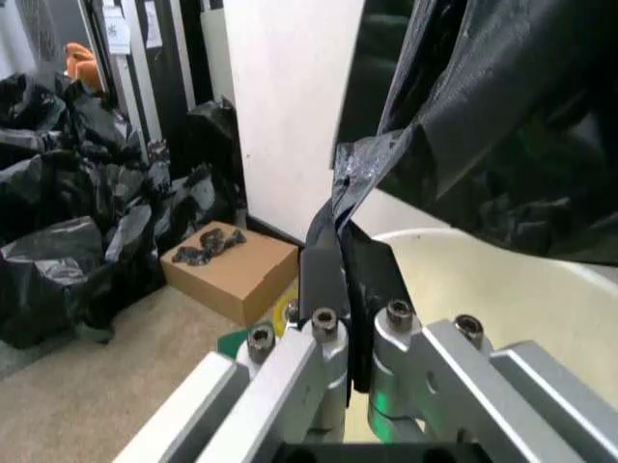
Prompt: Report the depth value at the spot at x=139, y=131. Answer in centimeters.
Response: 109.9

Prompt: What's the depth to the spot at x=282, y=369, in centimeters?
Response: 7.2

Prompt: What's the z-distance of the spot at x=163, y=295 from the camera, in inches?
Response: 29.8

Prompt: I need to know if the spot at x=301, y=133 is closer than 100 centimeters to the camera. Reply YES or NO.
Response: YES

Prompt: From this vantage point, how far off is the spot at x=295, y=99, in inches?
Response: 24.0

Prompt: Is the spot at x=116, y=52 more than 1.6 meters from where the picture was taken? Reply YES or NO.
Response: NO

